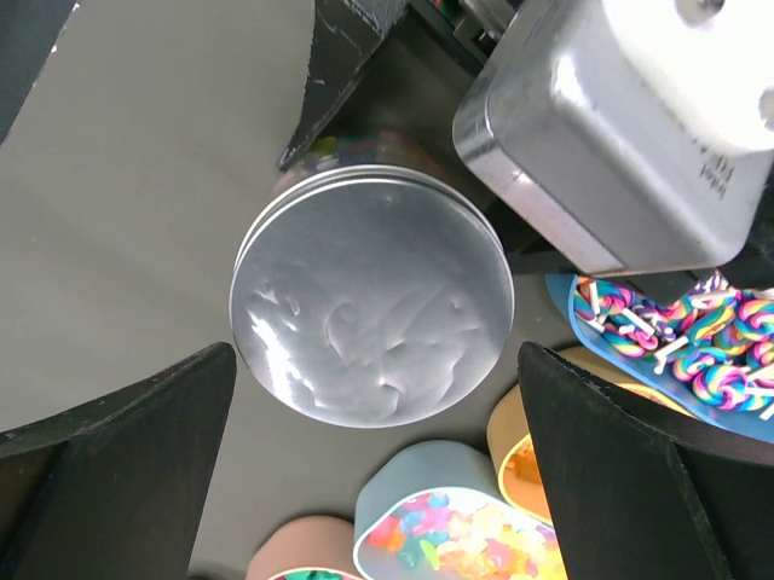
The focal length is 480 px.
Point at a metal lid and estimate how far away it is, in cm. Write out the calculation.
Pixel: (371, 289)
Opposite edges: (231, 296), (513, 296)
Span in pixels = 513 − 231 = 282 px
True span ≈ 8.2 cm
Depth = focal length × true span ÷ span in pixels = 480 × 8.2 ÷ 282 = 14.0 cm
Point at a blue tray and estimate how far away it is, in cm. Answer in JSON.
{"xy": [745, 423], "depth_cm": 25.9}
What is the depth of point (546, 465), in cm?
12.4
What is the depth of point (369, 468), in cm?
30.8
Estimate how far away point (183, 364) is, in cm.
12.6
